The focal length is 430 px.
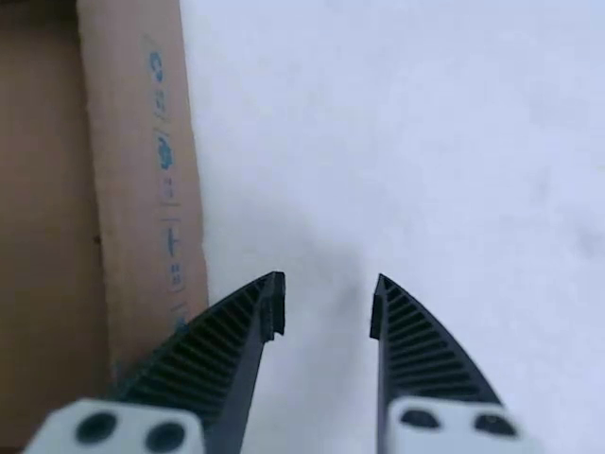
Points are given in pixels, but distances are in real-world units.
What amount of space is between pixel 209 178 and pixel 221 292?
42mm

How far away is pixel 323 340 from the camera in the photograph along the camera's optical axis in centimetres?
15.2

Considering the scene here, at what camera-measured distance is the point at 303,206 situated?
15.2 cm

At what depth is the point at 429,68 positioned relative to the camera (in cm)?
14.9

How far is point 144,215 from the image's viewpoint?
110 mm

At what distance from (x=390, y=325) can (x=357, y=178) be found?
0.062m

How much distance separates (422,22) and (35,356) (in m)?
0.180

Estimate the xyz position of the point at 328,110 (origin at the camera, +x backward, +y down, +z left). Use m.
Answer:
(-0.151, -0.041, -0.006)

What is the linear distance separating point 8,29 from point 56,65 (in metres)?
0.018

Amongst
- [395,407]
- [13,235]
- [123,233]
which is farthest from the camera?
[13,235]

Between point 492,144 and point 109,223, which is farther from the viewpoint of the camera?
point 492,144

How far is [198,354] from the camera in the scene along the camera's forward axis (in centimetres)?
9.6

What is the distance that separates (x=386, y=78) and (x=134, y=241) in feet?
0.327

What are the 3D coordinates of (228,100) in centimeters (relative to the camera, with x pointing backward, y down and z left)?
(-15.3, -4.5, 3.0)

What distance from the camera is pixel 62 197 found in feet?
0.480

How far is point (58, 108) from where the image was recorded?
14.2 centimetres

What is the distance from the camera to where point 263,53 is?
5.97 inches

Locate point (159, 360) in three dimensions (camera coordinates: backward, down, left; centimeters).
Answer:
(-9.3, 2.9, 3.3)

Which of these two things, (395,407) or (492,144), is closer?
(395,407)

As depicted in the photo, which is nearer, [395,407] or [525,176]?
[395,407]

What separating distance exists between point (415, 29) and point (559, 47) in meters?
0.049

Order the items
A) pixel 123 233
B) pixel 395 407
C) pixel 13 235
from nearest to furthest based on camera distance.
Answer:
pixel 395 407 → pixel 123 233 → pixel 13 235

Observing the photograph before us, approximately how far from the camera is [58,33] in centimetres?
13.8
